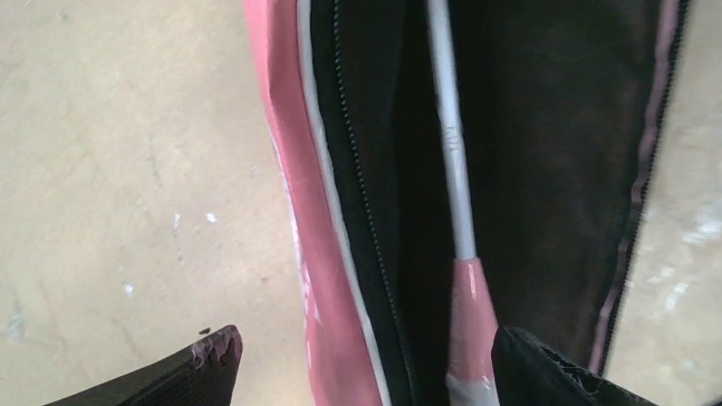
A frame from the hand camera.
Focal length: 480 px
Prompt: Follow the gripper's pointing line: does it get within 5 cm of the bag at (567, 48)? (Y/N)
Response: N.

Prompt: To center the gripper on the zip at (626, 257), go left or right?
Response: Right.

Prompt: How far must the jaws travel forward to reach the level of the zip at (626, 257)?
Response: 8.4 cm.

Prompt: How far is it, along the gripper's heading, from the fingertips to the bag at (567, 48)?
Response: 14.7 cm.

